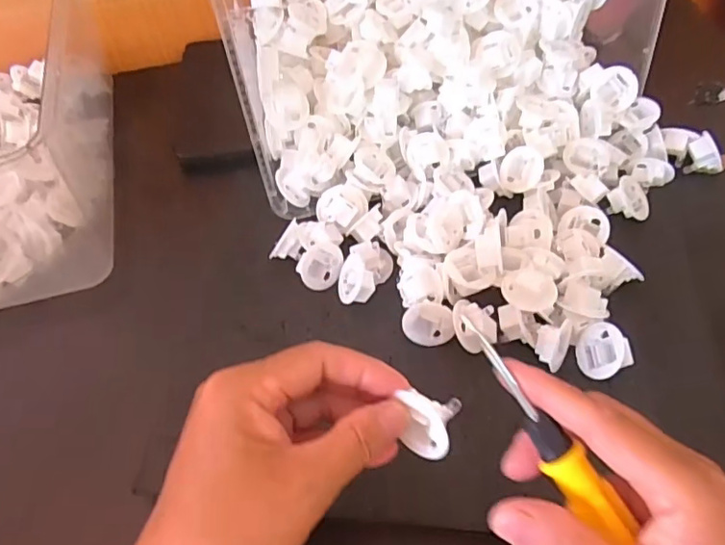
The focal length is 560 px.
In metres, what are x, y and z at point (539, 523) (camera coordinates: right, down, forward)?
(0.066, 0.093, 0.208)

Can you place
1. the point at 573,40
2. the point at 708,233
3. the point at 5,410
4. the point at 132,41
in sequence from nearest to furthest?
the point at 5,410 → the point at 708,233 → the point at 573,40 → the point at 132,41

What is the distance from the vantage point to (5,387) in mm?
355

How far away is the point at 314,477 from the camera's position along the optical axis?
220mm

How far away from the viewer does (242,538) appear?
20.2 cm

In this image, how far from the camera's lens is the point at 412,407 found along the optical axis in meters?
0.243

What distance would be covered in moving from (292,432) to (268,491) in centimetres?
4.8

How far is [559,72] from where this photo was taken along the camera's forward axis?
17.15 inches

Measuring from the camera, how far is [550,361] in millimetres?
328

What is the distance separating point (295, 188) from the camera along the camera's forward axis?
1.336 feet

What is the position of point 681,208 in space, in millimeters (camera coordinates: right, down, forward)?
(238, -48, 418)

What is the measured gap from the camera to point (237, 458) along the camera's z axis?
211 millimetres

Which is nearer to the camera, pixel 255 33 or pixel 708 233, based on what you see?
pixel 708 233

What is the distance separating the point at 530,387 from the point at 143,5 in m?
0.522

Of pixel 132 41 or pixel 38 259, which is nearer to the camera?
pixel 38 259

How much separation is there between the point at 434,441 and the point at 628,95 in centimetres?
32.5

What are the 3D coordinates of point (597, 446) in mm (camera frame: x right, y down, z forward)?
(89, 66, 212)

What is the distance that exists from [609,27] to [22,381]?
589mm

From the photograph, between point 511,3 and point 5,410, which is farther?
point 511,3

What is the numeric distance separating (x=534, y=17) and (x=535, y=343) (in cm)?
25.7

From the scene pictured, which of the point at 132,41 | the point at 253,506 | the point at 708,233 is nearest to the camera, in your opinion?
the point at 253,506

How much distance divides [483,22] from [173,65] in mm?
322

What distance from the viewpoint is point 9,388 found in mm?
356
